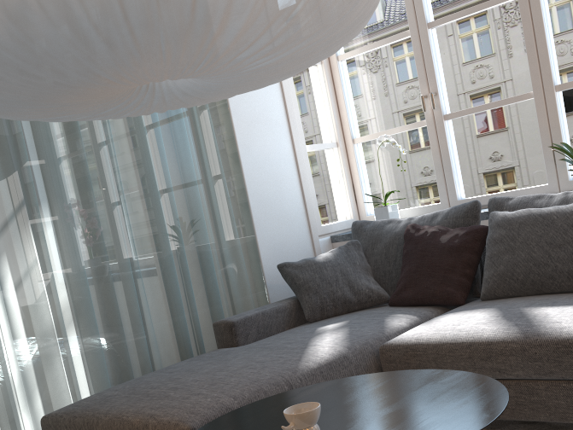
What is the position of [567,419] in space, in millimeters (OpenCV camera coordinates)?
(974, 707, 2516)

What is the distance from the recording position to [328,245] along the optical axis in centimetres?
470

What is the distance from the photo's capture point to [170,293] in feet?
12.4

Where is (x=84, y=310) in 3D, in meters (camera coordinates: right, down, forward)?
(-0.91, 0.43, 3.45)

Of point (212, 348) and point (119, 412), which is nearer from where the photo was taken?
point (119, 412)

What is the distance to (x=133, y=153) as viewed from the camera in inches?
148

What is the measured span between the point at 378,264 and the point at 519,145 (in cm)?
6072

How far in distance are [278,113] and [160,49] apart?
2.58 meters

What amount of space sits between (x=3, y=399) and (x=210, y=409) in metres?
1.11

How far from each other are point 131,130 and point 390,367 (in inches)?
68.3

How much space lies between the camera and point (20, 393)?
3176mm

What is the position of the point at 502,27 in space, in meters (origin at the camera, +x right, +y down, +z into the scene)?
(17.34, -14.97, 61.23)

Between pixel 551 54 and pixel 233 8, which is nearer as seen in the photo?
pixel 233 8

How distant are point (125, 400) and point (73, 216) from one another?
1.00 meters

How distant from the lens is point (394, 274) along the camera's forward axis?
12.8 feet

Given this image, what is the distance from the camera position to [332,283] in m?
3.85

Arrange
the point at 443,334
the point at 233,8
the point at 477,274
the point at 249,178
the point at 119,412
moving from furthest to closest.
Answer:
the point at 249,178 → the point at 477,274 → the point at 443,334 → the point at 119,412 → the point at 233,8

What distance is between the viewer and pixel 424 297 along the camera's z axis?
356 centimetres

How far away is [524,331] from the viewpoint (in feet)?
8.74

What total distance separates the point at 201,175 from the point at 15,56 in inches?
84.4

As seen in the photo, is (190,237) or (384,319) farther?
(190,237)

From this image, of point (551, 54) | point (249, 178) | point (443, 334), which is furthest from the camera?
point (551, 54)

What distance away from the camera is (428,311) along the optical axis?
3479 mm
